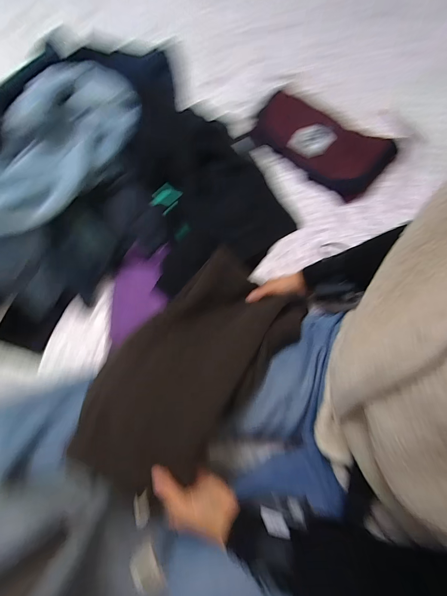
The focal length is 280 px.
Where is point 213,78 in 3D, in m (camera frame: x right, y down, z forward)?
(-0.032, -0.692, 0.870)

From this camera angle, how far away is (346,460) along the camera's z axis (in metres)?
0.337

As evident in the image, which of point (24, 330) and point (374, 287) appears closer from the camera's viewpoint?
point (374, 287)

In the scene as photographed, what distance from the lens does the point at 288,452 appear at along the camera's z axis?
1.566ft

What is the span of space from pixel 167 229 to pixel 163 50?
76.6 cm

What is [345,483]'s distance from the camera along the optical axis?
34.2 cm

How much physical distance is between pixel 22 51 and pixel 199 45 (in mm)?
710

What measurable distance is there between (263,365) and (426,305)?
0.241 metres

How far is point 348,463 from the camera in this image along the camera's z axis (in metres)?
0.337

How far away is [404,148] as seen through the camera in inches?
27.78

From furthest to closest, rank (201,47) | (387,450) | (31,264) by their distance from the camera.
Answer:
(201,47), (31,264), (387,450)

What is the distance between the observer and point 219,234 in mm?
613

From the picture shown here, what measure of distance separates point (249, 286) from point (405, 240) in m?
0.351

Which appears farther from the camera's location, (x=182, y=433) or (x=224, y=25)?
(x=224, y=25)

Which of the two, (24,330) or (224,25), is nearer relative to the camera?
(24,330)

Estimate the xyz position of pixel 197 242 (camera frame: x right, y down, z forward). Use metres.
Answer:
(-0.058, -0.123, 0.612)

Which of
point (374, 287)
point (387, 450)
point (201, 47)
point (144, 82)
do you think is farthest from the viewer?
point (201, 47)

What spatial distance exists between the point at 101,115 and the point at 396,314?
65.8 cm

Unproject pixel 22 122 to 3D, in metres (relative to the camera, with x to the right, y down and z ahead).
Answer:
(-0.378, -0.331, 0.519)

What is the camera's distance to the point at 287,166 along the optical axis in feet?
2.497

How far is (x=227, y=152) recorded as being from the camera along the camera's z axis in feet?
2.225

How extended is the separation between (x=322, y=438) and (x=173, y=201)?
0.525 meters

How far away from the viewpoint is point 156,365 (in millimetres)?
400
